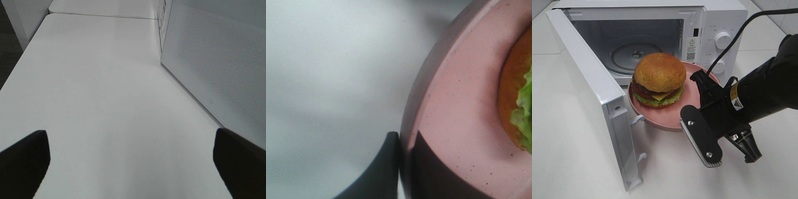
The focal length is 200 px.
How far back from the lens is the bench @ (103, 103)? Reply in plain English.
Roughly 434 millimetres from the viewpoint.
The surface at (64, 115) is it farther from camera than the surface at (227, 135)? True or false?
True
Estimate depth: the surface at (27, 57). Reply in plain English.
Approximately 527 millimetres.
